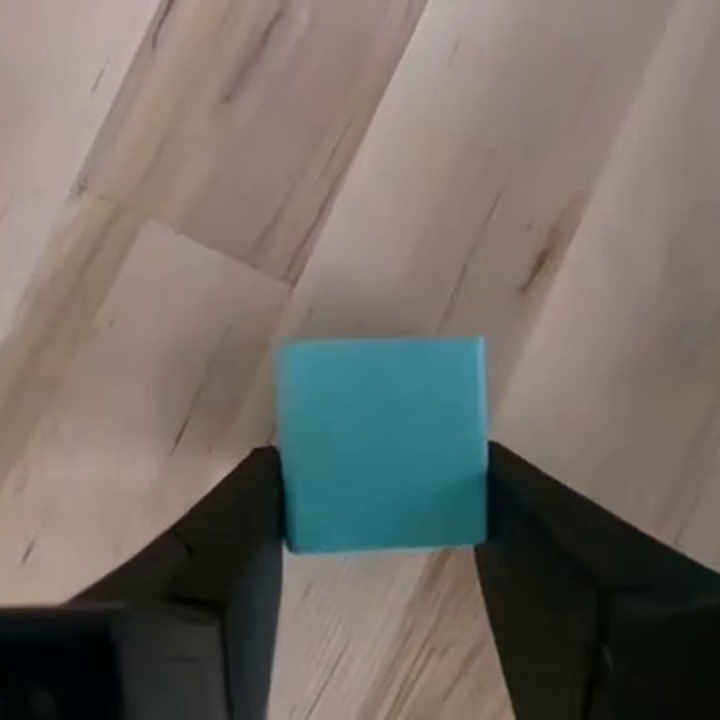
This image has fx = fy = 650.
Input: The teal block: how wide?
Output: About 30 mm.
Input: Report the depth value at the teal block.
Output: About 93 mm.
